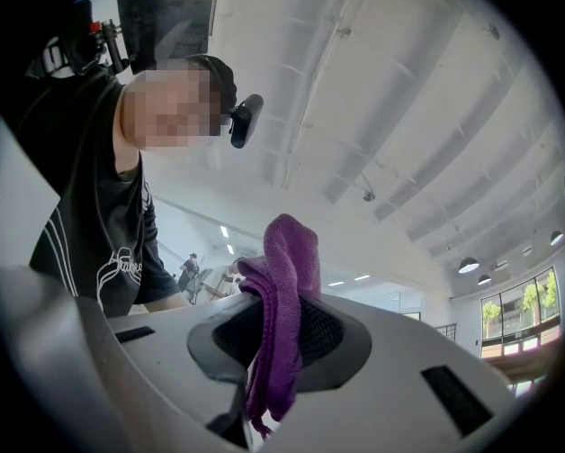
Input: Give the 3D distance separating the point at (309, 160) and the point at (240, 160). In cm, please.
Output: Roughly 143.9 cm.
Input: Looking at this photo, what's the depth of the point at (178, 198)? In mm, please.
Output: I'd say 2645 mm.
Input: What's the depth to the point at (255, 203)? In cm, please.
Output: Maybe 288.4 cm.
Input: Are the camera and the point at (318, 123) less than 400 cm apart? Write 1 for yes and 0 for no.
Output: 1
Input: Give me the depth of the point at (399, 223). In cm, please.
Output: Somewhere near 313.0 cm.
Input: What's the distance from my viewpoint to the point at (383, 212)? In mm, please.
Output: It's roughly 3069 mm from the lens.
